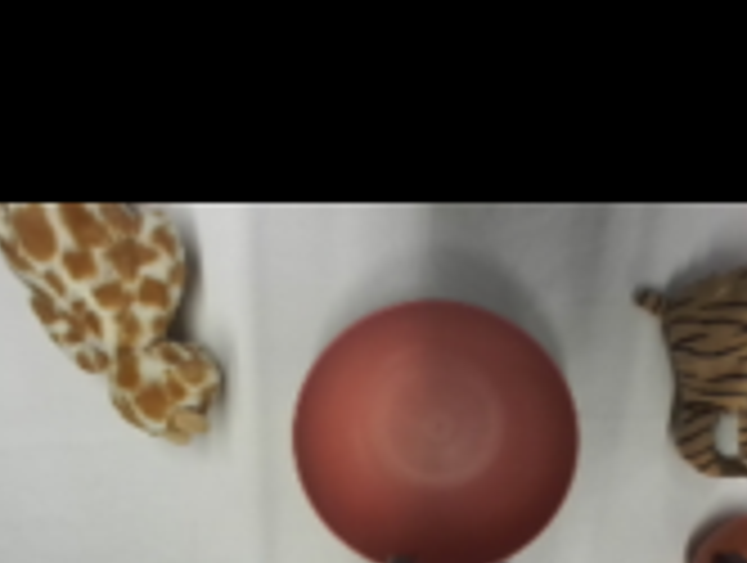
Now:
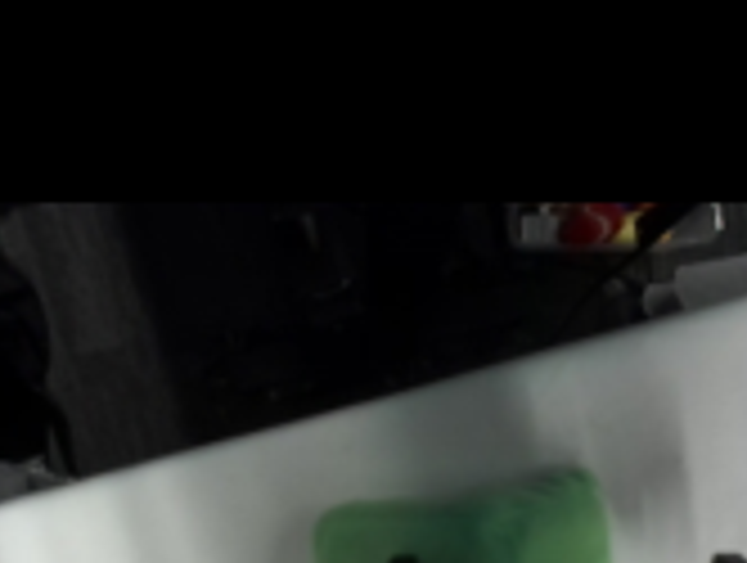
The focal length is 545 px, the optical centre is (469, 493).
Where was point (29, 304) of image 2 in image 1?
out of view
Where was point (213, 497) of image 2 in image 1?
out of view
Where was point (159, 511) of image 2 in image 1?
out of view
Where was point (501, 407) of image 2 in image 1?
out of view
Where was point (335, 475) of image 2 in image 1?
out of view
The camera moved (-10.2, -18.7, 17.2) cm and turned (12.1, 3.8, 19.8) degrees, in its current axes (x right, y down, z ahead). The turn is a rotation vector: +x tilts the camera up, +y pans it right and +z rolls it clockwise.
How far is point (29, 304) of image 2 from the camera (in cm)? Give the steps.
Same point in image 1: out of view, so can't triangulate
Estimated depth ≈ 89.8 cm
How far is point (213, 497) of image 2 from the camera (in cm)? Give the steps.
Same point in image 1: out of view, so can't triangulate
Estimated depth ≈ 17.1 cm
